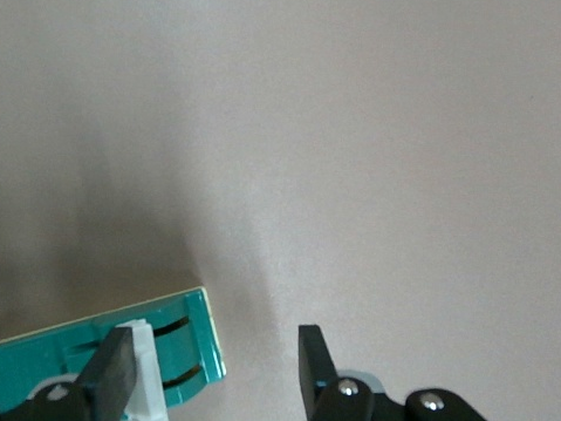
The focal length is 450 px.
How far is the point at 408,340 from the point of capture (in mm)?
258

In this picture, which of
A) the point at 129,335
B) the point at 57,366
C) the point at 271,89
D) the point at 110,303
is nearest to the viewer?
the point at 129,335

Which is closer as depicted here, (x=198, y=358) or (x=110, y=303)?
(x=198, y=358)

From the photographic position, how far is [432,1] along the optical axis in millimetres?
277

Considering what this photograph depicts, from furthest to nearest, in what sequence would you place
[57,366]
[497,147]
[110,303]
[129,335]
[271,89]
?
[497,147] > [271,89] > [110,303] > [57,366] > [129,335]

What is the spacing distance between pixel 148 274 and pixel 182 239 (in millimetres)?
25

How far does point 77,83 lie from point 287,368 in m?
0.19

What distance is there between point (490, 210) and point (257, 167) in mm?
139

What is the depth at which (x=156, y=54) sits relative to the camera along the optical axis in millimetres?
244

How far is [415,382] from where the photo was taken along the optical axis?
256mm

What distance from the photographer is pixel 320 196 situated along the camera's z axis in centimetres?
25.5

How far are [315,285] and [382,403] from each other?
0.13 meters

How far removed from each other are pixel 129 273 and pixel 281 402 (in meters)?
0.10

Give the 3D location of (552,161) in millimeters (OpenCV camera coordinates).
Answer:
(163, -30, 282)

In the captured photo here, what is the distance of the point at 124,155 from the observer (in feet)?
0.78

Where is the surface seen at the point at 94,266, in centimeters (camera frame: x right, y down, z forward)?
(-9.7, 2.9, 23.0)

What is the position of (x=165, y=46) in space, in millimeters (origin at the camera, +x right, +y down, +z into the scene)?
(-64, -92, 246)

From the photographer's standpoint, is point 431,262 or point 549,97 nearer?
point 431,262

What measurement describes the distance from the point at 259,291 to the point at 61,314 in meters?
0.10

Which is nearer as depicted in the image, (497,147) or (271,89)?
(271,89)

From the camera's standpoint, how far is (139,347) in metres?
0.15

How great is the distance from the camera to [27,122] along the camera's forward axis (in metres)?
0.23

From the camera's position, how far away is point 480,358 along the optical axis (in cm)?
26.4
